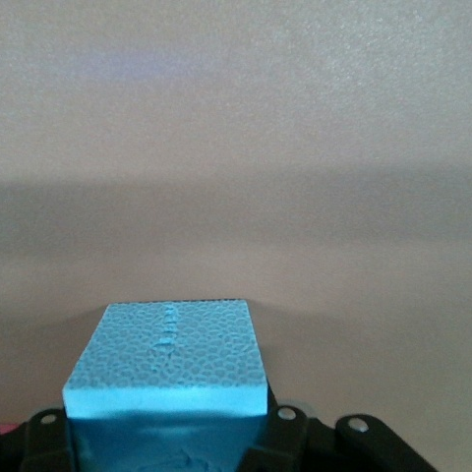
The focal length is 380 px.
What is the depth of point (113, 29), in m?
0.132
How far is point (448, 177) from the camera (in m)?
0.149
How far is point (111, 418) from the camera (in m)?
0.105
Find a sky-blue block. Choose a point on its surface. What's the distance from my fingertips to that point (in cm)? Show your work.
Where the fingertips would meet: pixel (177, 376), depth ≈ 16.4 cm
Sky-blue block: pixel (179, 358), depth ≈ 11.7 cm
Ahead = object depth − fingertip depth = 11.7 − 16.4 = -4.7 cm
Right of the fingertips ≈ 0.4 cm
Down from the fingertips ≈ -2.3 cm
Distance = √(ahead² + right² + down²) = √((-4.7)² + 0.4² + (-2.3)²) = 5.2 cm
